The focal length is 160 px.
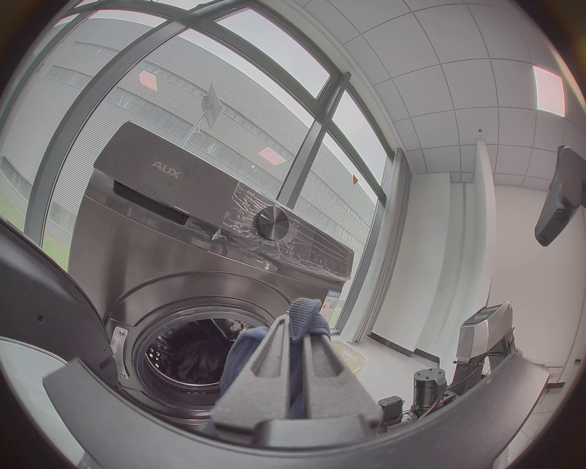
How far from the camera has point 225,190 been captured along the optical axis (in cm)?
22.7

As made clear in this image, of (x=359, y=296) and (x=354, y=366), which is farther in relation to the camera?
(x=359, y=296)

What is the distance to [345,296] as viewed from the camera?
1927 mm

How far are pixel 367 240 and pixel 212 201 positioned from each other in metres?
2.181

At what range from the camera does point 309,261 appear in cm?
33.0

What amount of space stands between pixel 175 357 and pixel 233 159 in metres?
1.067

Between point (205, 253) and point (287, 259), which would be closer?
point (205, 253)

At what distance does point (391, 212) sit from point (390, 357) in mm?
1890

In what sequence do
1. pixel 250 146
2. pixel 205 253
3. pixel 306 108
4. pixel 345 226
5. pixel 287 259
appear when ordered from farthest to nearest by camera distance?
pixel 345 226, pixel 306 108, pixel 250 146, pixel 287 259, pixel 205 253

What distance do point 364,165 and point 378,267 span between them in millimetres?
1239

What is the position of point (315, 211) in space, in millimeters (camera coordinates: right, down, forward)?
(198, -201, 1383)

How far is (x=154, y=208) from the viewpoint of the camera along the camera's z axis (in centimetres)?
17.2

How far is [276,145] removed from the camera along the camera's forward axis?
44.34 inches

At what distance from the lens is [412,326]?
1.723m

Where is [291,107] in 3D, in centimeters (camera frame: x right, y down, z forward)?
(-1.6, -106.9, 112.5)

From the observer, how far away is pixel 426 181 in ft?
7.198

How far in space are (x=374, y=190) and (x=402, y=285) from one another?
1.479 metres

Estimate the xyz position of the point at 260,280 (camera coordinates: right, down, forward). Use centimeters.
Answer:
(-5.9, 8.6, 28.1)

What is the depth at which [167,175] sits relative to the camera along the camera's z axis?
173 millimetres

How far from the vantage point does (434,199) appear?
203.4 centimetres

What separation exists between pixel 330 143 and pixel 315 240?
1.397 meters

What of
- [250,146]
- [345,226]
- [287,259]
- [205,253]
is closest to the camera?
[205,253]

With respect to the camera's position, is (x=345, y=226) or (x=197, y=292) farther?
(x=345, y=226)
